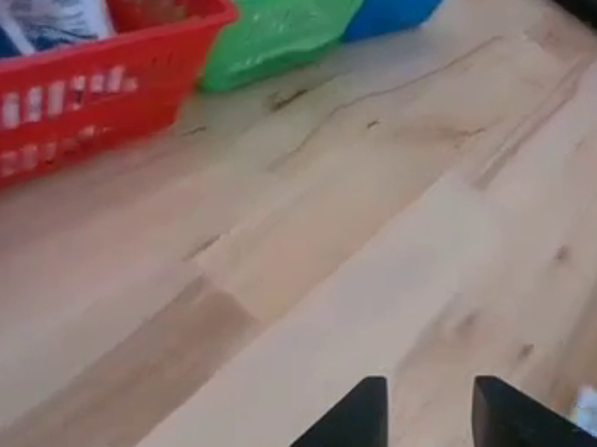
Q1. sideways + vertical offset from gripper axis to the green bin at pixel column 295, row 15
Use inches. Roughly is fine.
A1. left 2 and up 3

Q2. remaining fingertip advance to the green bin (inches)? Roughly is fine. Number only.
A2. 7

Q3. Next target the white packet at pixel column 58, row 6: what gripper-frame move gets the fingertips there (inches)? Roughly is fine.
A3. left 5, up 3 and forward 6

